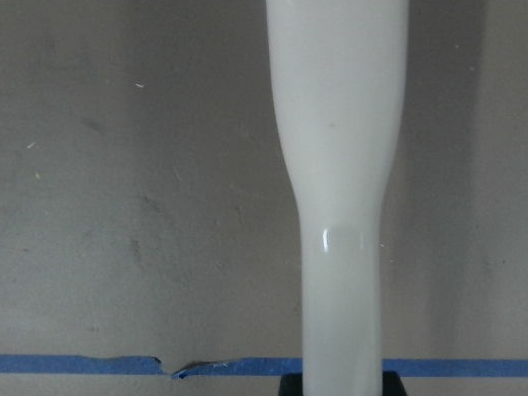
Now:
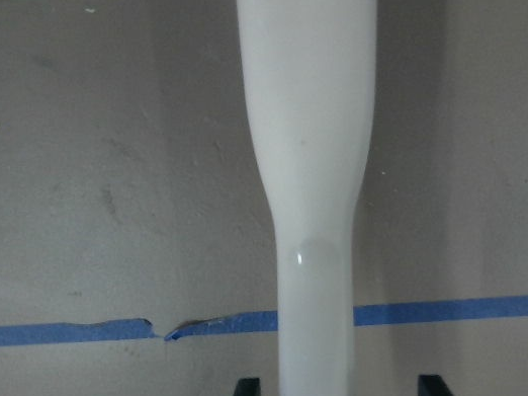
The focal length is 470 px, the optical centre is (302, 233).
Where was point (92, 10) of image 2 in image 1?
[142, 85]
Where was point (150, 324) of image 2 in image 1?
[159, 362]
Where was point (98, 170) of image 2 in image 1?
[129, 222]
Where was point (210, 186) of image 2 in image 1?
[229, 244]
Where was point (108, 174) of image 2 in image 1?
[138, 226]
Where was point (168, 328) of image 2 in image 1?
[176, 367]
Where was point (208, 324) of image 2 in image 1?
[213, 366]
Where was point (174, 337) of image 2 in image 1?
[181, 376]
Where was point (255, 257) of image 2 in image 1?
[262, 309]
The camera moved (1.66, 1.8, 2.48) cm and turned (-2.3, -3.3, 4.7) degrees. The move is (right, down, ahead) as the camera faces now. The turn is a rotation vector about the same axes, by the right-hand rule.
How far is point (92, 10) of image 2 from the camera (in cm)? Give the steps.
Match in image 1: (142, 85)
Lens distortion: small
With the camera's turn undone = (142, 85) rotated by (2.3, 3.3, -4.7) degrees = (158, 79)
Disparity in y = 79 - 10 = 69 px
Pixels from centre = 79 - 233 = -154 px
Depth = (focal length * move down - pixels from centre * move ahead) / disparity = (470 * 1.8 - (-154) * 2.48) / 69 = (846 - (-381.92)) / 69 = 1227.92 / 69 = 17.8 cm
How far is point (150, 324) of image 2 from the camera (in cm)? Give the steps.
Match in image 1: (159, 362)
Lens distortion: small
With the camera's turn undone = (159, 362) rotated by (2.3, 3.3, -4.7) degrees = (199, 350)
Disparity in x = 199 - 150 = 49 px
Pixels from centre = 199 - 302 = -103 px
Depth = (focal length * move right - pixels from centre * move ahead) / disparity = (470 * 1.66 - (-103) * 2.48) / 49 = (780.2 - (-255.44)) / 49 = 1035.64 / 49 = 21.1 cm
